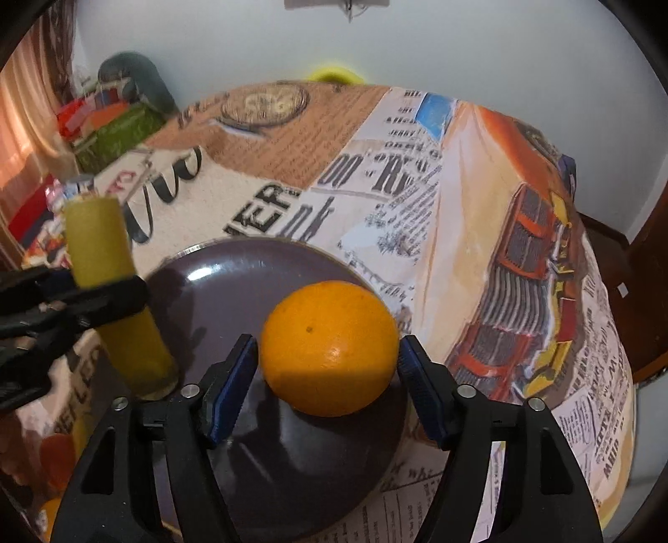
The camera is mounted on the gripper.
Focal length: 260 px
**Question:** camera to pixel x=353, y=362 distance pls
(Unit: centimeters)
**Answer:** About 9.7 centimetres.

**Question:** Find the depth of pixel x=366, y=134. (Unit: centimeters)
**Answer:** About 27.5 centimetres.

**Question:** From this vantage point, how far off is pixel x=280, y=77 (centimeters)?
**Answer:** About 88.8 centimetres.

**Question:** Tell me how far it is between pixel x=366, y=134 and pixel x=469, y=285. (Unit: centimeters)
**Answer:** About 21.8 centimetres.

